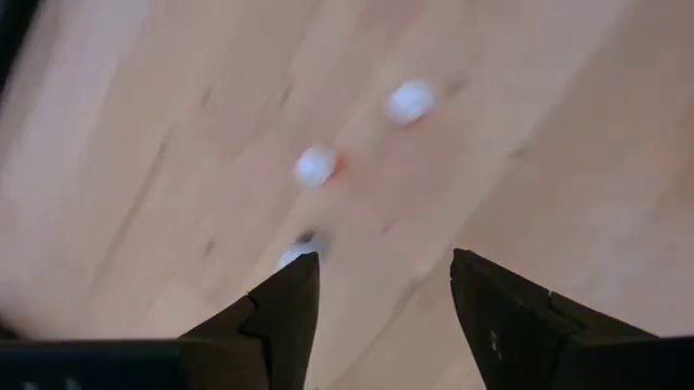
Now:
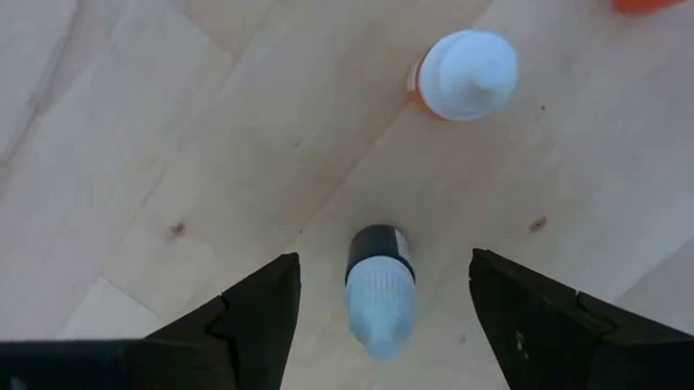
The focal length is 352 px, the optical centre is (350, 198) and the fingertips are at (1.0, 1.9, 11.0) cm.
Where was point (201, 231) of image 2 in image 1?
[223, 246]
